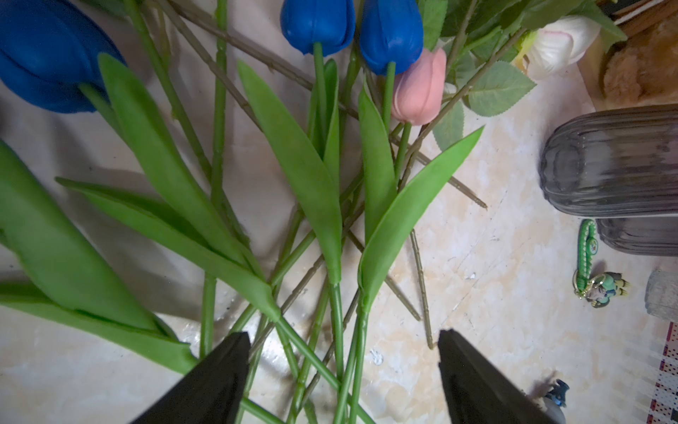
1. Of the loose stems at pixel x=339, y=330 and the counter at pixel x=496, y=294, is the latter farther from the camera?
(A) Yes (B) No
(A) Yes
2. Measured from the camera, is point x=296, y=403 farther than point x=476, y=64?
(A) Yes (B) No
(B) No
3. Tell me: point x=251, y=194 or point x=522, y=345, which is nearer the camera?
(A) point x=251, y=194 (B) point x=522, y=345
(A) point x=251, y=194
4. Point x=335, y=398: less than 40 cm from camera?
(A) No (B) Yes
(B) Yes
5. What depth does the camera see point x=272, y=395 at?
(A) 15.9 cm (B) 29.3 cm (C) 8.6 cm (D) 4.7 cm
(A) 15.9 cm
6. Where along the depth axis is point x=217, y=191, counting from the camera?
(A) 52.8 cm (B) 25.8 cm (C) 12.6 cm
(C) 12.6 cm
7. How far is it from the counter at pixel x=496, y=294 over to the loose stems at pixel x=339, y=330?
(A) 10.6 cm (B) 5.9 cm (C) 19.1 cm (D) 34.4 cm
(C) 19.1 cm
